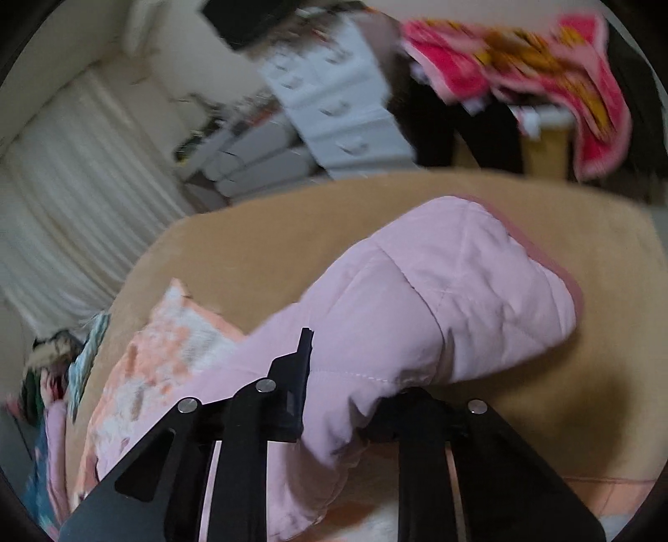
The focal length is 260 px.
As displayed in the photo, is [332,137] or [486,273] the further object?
[332,137]

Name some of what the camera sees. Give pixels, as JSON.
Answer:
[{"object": "bright pink blanket", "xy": [521, 70]}]

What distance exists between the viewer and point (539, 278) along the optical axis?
0.091 m

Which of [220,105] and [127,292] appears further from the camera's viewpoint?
[220,105]

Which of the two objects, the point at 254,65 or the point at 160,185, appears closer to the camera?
the point at 254,65

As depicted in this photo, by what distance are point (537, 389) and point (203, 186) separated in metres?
2.909

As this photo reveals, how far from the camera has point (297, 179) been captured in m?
1.310

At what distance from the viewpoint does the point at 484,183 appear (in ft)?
0.646

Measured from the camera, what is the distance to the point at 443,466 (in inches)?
1.70

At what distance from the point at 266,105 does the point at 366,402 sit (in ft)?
4.764

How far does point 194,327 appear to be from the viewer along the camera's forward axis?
28.4 cm

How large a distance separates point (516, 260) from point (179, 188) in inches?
111.44

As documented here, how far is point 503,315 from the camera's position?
8.8 centimetres

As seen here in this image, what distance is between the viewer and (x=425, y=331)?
0.266 ft

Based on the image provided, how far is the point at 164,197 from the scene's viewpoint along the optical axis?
2113 mm

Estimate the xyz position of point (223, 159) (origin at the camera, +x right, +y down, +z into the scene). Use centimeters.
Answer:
(-74.5, -78.4, 153.1)

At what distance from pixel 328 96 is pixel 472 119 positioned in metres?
0.594

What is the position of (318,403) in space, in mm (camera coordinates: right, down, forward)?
(-4, 41, 73)
